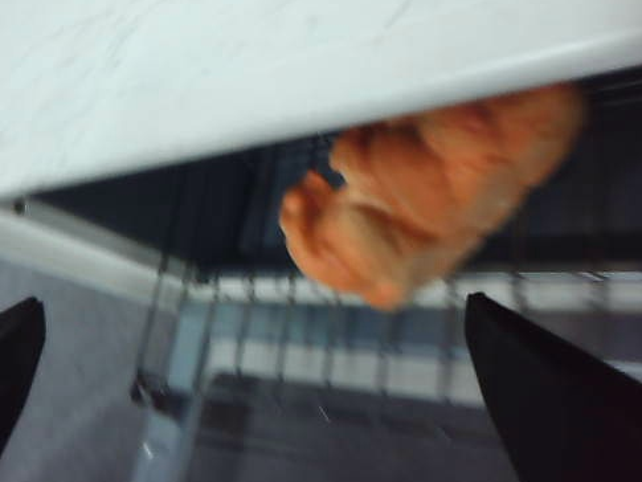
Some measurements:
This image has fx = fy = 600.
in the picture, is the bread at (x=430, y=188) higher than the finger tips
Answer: Yep.
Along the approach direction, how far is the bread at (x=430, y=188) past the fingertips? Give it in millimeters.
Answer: Still 54 mm.
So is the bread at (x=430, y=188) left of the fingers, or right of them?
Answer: Right, as far as I can tell.
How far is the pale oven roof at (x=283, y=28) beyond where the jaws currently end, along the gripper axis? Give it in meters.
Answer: 0.008 m from the fingertips.
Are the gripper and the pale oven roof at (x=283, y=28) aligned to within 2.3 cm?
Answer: nope
